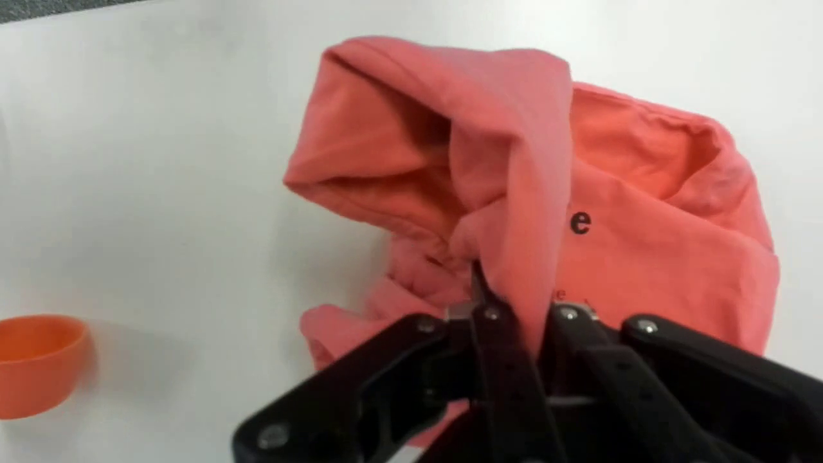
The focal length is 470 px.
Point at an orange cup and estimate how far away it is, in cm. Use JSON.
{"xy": [42, 366], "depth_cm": 26.3}
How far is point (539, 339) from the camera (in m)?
0.133
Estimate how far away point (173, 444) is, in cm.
31.3
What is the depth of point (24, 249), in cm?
30.0
